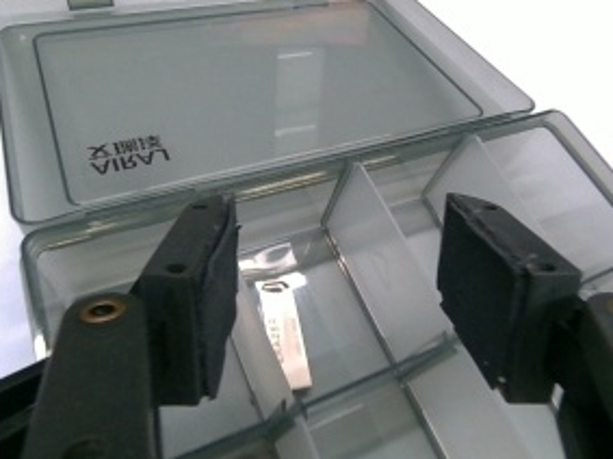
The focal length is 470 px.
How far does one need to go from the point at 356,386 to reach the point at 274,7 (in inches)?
7.76

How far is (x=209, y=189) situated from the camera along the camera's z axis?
0.443 feet

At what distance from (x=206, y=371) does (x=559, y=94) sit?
10.42 inches

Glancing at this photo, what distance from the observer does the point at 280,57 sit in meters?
0.23

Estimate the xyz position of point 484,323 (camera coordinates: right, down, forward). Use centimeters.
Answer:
(3.2, 1.7, 8.5)

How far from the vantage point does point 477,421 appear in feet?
0.42

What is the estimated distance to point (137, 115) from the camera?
0.633 ft

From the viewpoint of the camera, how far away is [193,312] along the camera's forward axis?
0.07m

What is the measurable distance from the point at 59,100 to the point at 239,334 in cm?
12.4

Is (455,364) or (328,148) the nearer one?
(455,364)

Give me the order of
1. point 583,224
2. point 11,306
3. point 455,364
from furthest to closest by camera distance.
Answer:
1. point 583,224
2. point 11,306
3. point 455,364

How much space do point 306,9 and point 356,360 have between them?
0.19m

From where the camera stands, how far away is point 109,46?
0.688 feet

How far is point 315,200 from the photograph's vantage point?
0.593ft

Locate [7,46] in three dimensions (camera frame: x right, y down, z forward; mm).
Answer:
(-127, -78, 199)

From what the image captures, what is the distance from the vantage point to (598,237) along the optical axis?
0.18 metres

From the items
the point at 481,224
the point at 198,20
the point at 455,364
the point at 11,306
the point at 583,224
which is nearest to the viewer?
the point at 481,224

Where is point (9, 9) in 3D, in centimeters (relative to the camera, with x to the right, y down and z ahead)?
(-13.3, -9.9, 21.1)

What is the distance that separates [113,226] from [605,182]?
0.569ft

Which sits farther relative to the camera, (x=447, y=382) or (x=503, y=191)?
(x=503, y=191)

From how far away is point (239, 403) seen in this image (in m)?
0.15

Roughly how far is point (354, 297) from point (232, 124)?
90mm
